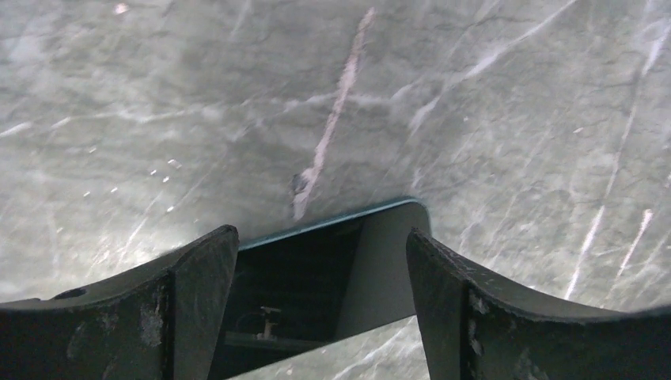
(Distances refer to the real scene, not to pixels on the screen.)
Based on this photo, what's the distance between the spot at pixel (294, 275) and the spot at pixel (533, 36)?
7 in

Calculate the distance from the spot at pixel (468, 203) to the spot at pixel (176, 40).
~7 in

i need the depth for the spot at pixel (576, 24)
Looks like 7 in.

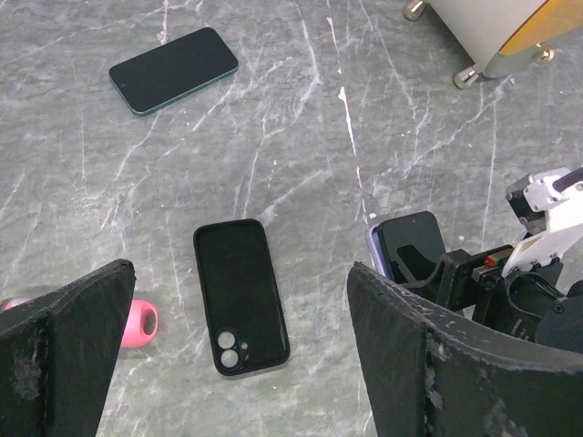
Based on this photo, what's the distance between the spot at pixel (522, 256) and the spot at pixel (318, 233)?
8 in

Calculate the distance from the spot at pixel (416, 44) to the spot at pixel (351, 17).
~4 in

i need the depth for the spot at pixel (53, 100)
Looks like 16 in.

